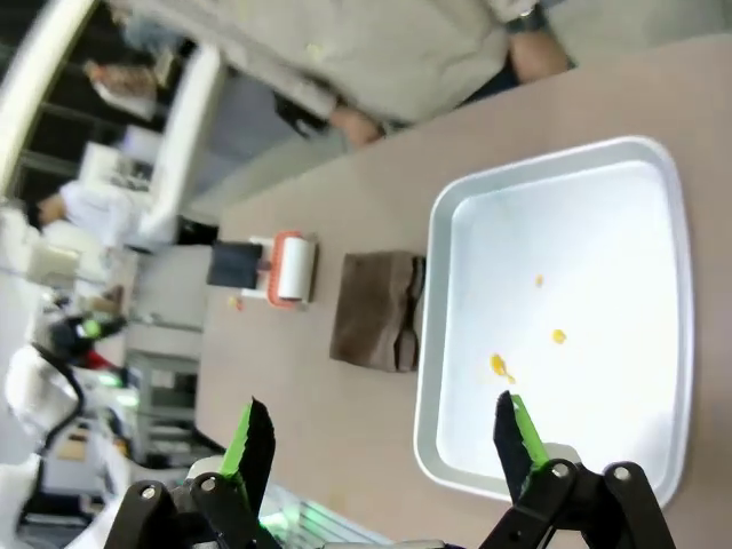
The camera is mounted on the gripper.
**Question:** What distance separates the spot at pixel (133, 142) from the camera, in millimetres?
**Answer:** 3863 millimetres.

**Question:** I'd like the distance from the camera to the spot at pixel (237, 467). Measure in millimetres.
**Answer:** 99 millimetres.

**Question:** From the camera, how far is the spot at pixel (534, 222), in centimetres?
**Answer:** 43 centimetres.

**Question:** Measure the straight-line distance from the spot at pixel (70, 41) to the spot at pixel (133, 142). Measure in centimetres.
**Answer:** 186 centimetres.

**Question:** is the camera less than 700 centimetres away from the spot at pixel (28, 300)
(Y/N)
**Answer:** Y.

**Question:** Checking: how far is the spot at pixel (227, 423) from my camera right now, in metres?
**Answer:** 0.86 metres.

